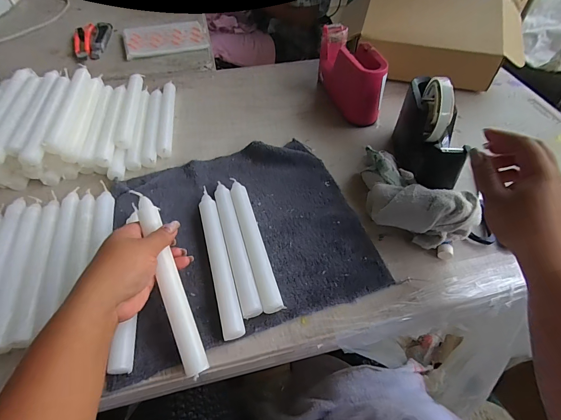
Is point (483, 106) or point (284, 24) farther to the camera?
point (284, 24)

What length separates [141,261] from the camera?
29.8cm

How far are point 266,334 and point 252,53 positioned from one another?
3.278 feet

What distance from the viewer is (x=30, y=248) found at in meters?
0.40

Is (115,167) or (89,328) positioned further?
(115,167)

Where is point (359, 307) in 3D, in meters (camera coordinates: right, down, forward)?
(0.089, 0.111, 0.362)

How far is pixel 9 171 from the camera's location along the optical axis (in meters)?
0.47

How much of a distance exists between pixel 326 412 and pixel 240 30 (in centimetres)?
114.4

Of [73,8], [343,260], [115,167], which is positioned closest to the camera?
[343,260]

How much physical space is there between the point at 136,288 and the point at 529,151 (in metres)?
0.37

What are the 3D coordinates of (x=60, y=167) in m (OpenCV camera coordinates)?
(-0.321, -0.062, 0.488)

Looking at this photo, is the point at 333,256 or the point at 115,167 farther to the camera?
the point at 115,167

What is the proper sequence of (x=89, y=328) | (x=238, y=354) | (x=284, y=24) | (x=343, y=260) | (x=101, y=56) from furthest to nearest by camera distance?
1. (x=284, y=24)
2. (x=101, y=56)
3. (x=343, y=260)
4. (x=238, y=354)
5. (x=89, y=328)

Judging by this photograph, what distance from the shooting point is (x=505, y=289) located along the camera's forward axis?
37.4 cm

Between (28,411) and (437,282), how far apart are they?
390mm

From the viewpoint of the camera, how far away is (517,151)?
0.968 feet

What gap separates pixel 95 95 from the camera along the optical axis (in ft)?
1.80

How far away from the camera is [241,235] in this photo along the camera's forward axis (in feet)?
1.34

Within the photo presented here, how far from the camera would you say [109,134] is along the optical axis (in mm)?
508

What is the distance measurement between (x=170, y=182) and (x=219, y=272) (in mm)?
181

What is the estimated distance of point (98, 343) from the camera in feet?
0.87

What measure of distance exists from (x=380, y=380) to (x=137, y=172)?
1.500ft

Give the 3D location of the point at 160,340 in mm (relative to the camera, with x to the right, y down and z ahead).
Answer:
(-125, 137, 344)
